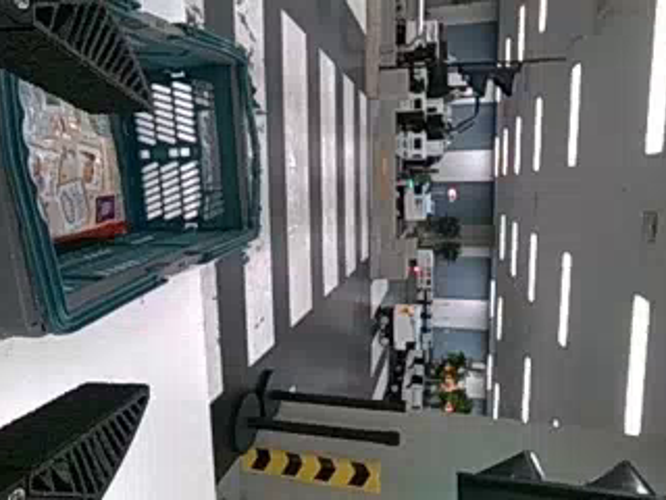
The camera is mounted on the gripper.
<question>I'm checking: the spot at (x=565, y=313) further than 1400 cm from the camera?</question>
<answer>nope</answer>
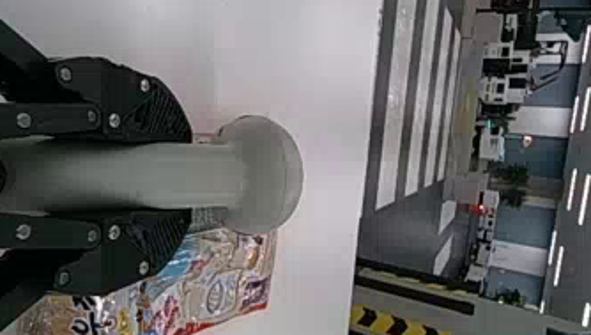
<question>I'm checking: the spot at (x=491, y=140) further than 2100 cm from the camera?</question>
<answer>nope</answer>
